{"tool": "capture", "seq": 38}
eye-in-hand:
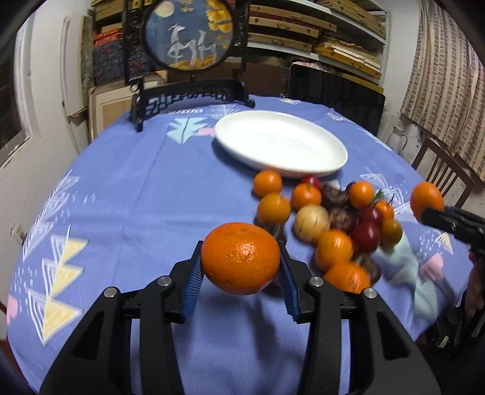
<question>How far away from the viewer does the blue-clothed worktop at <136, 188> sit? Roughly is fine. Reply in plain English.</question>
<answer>Relative to the camera, the blue-clothed worktop at <136, 188> sits at a depth of 9 inches.</answer>
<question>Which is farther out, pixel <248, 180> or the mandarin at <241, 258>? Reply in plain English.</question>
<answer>Given pixel <248, 180> and the mandarin at <241, 258>, the farther one from the lens is pixel <248, 180>.</answer>
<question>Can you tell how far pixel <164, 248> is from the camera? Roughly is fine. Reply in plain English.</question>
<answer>The distance from the camera to pixel <164, 248> is 7 inches.</answer>
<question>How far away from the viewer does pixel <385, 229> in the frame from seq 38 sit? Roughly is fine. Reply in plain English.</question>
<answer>Relative to the camera, pixel <385, 229> in the frame from seq 38 sits at a depth of 7 inches.</answer>
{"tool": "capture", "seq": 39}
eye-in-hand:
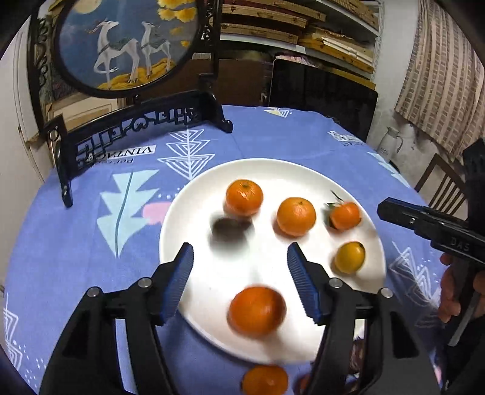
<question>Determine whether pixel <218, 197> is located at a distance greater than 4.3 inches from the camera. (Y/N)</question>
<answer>Y</answer>
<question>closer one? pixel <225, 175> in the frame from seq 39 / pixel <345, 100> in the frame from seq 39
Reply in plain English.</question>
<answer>Between pixel <225, 175> in the frame from seq 39 and pixel <345, 100> in the frame from seq 39, the lens is nearest to pixel <225, 175> in the frame from seq 39.</answer>
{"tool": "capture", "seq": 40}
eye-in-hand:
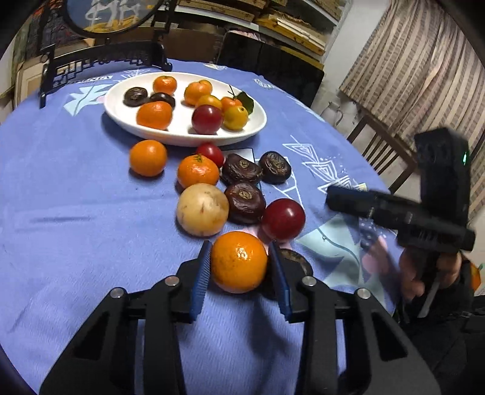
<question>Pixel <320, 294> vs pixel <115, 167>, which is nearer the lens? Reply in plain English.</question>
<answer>Between pixel <320, 294> and pixel <115, 167>, the one that comes first in depth is pixel <320, 294>.</answer>
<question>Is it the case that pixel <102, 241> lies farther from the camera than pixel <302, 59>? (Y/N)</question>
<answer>N</answer>
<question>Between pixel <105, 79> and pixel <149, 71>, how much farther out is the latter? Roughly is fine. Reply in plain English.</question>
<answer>The extra depth of pixel <149, 71> over pixel <105, 79> is 4 inches.</answer>
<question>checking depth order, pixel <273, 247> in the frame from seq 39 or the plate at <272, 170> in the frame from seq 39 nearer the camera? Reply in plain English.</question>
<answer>Looking at pixel <273, 247> in the frame from seq 39 and the plate at <272, 170> in the frame from seq 39, what sits nearer the lens is pixel <273, 247> in the frame from seq 39.</answer>
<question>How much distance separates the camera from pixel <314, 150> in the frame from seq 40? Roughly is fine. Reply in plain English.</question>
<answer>From where the picture was taken, pixel <314, 150> in the frame from seq 40 is about 13 inches away.</answer>
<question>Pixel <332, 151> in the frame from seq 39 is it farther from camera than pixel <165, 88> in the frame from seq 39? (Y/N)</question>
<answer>N</answer>
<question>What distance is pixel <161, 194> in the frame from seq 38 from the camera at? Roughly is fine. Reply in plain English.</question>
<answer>Measured from the camera, pixel <161, 194> in the frame from seq 38 is 9 inches away.</answer>
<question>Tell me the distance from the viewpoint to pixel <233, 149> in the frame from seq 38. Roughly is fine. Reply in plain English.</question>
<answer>Seen from the camera, pixel <233, 149> in the frame from seq 38 lies at a depth of 10 inches.</answer>
